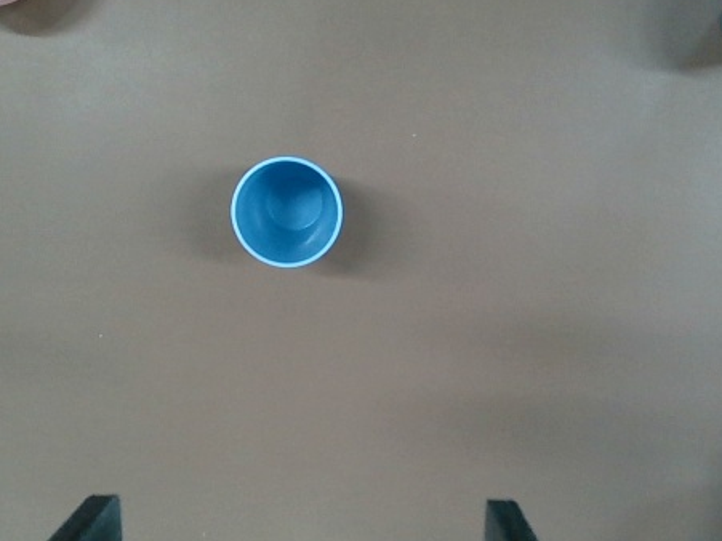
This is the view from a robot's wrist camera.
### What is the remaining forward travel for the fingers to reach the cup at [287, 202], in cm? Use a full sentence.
The gripper's remaining advance to be level with the cup at [287, 202] is 39.2 cm.

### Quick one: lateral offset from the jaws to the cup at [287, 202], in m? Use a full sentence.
Lining my fingers up with the cup at [287, 202] takes a sideways move of 0.040 m left.

